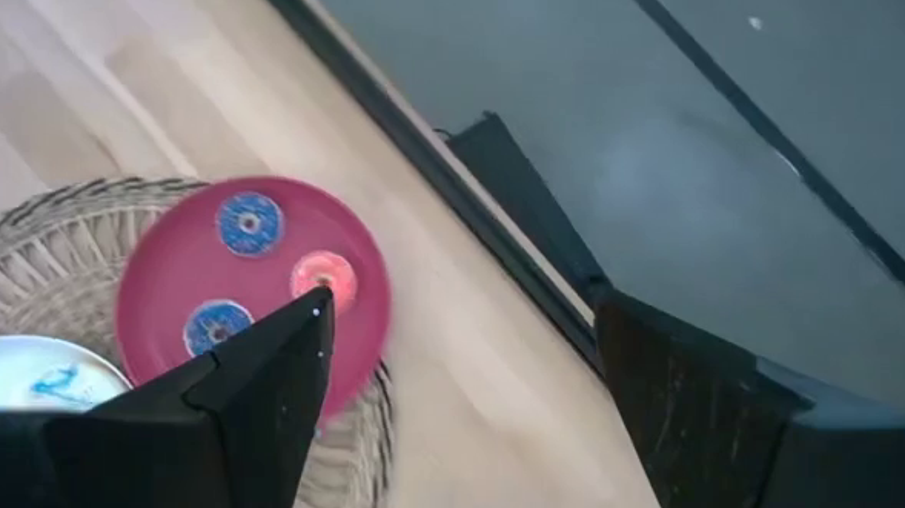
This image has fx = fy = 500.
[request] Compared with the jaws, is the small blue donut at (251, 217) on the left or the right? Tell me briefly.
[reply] Easy: left.
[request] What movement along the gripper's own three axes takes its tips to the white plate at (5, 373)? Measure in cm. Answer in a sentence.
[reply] Head 30 centimetres left, 15 centimetres down and 19 centimetres forward.
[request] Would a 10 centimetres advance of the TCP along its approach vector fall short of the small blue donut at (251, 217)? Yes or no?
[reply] Yes.
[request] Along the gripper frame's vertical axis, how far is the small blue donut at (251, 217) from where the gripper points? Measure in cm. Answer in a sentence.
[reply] In the tool frame, the vertical correction needed to align with the small blue donut at (251, 217) is 7 centimetres down.
